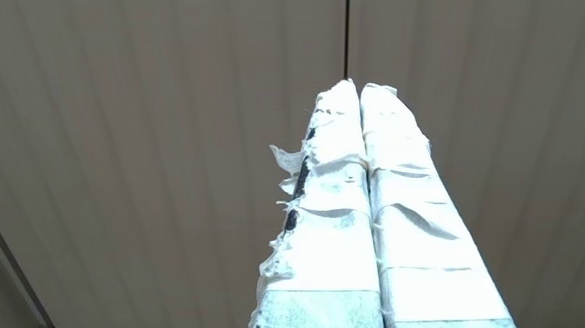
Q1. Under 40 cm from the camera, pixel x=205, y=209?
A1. nope

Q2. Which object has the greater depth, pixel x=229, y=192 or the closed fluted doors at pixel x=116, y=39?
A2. My answer is pixel x=229, y=192.

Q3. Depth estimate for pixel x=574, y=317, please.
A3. About 69.8 cm.

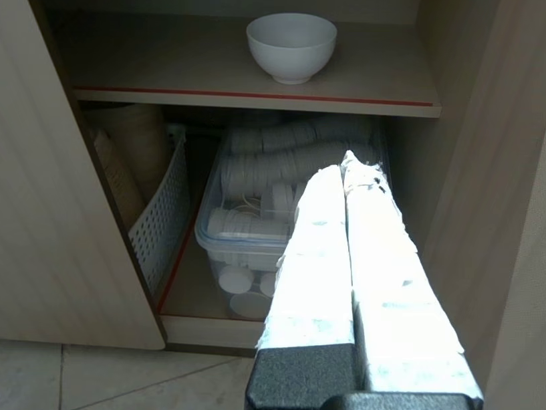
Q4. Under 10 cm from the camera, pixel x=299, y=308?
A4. yep

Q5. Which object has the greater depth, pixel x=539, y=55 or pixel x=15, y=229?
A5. My answer is pixel x=15, y=229.

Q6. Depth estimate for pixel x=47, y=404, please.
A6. About 78.5 cm.

